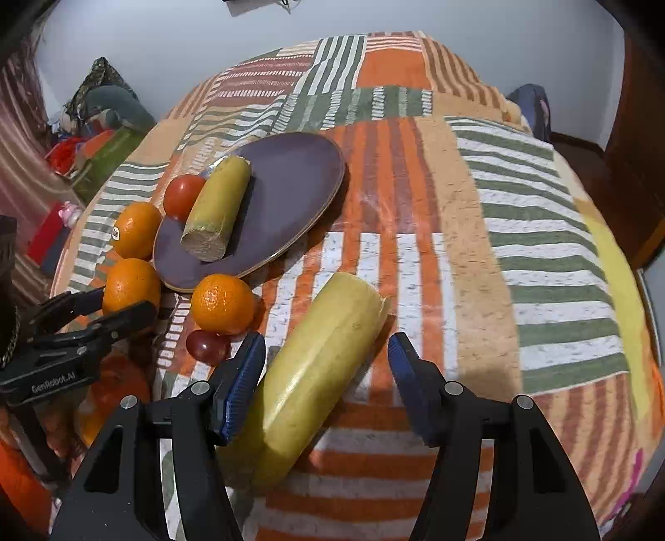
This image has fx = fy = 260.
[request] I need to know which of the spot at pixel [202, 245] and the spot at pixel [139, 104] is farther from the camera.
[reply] the spot at pixel [139, 104]
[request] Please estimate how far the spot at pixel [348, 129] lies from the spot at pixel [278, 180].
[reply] 10.9 centimetres
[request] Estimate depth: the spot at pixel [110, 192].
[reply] 30.8 centimetres
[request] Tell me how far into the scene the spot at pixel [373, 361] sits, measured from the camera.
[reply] 11.7 centimetres
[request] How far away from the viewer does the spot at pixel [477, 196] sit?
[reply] 16.1 centimetres
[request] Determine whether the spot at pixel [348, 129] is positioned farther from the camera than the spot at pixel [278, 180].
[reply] yes
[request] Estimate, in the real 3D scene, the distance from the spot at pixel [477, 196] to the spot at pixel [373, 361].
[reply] 14.2 centimetres
